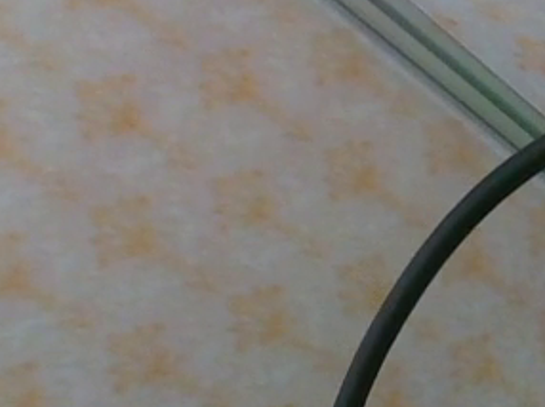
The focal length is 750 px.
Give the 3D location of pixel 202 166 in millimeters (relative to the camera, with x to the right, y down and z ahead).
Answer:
(-52, -28, 578)

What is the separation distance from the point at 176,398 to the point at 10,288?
0.144 metres

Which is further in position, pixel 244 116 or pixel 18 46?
pixel 244 116

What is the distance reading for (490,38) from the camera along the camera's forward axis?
58.0 centimetres

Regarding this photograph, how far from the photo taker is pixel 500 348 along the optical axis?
64.0 centimetres

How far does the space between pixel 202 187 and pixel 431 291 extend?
0.213 metres

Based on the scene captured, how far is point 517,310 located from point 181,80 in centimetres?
35.0

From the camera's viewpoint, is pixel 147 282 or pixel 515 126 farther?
pixel 515 126

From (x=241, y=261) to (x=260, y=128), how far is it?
0.106m

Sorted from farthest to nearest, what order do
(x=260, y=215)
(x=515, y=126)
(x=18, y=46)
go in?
(x=515, y=126), (x=260, y=215), (x=18, y=46)

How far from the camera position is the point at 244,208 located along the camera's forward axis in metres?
0.585

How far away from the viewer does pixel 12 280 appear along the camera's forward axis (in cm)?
53.7

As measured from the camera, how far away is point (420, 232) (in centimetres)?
62.5

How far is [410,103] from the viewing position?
0.629 meters

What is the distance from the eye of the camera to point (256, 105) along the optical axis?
59.2 centimetres

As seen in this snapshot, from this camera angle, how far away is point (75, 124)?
0.555 m

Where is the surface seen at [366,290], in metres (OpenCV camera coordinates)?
(0.078, 0.072, 0.609)
